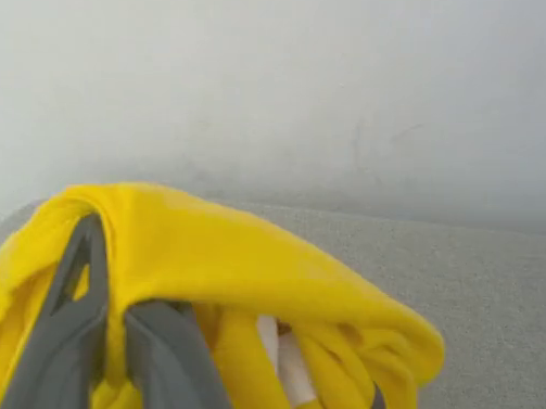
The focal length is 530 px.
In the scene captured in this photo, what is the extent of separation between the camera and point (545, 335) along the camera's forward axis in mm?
387

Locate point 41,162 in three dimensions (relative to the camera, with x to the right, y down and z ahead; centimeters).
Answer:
(-27.0, -4.7, 59.4)

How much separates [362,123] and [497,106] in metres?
0.10

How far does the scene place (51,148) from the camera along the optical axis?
0.57 metres

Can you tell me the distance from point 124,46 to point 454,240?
30.7cm

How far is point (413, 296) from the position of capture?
393 mm

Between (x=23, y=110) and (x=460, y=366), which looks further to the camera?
(x=23, y=110)

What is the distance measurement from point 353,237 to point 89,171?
1.031 feet

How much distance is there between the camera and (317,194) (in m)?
0.57

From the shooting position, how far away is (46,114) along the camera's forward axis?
53.4 centimetres

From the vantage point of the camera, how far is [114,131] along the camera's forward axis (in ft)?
1.78

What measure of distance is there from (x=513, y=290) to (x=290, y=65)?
0.743 ft

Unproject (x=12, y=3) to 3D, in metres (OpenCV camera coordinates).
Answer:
(-0.228, -0.179, 0.429)

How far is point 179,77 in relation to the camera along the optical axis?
1.569ft

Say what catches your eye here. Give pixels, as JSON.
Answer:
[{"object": "shirt", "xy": [223, 275]}]

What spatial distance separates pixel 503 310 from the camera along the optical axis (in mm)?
398

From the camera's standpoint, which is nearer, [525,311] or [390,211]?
[525,311]
